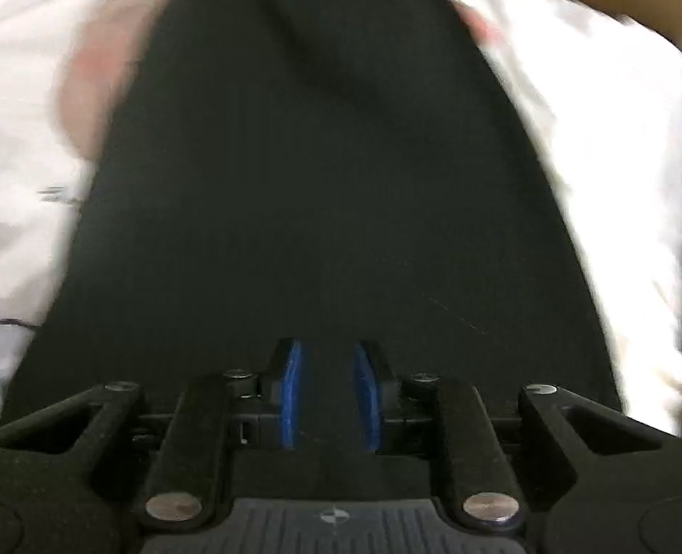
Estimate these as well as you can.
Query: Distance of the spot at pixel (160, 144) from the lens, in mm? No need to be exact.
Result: 320 mm.
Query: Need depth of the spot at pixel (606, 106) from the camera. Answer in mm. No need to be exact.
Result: 350 mm.
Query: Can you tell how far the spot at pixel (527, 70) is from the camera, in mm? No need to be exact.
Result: 365 mm.
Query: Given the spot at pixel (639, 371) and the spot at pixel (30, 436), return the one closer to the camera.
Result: The spot at pixel (30, 436).
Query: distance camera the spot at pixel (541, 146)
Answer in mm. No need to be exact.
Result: 335 mm.
